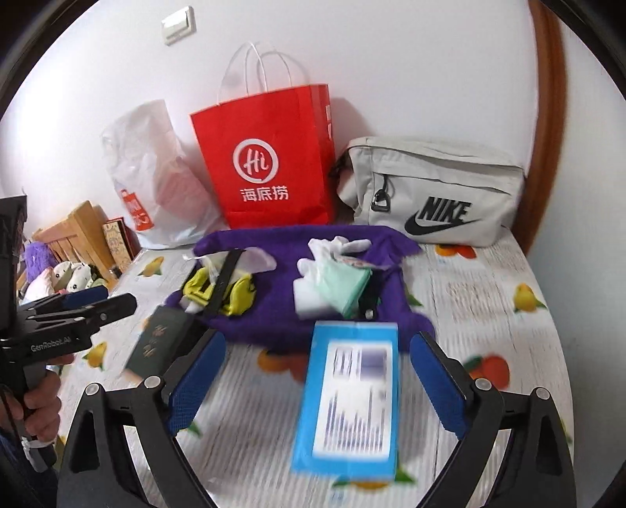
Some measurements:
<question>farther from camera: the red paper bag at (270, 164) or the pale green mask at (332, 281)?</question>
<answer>The red paper bag</answer>
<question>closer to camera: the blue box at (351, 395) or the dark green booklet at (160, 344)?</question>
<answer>The blue box</answer>
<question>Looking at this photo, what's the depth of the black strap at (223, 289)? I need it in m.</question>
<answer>0.329 metres</answer>
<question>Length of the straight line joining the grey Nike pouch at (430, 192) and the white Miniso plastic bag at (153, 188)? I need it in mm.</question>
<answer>485 millimetres</answer>
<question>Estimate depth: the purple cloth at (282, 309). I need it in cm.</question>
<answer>33.6 centimetres</answer>
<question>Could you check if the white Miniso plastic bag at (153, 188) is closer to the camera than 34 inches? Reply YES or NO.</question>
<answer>YES</answer>
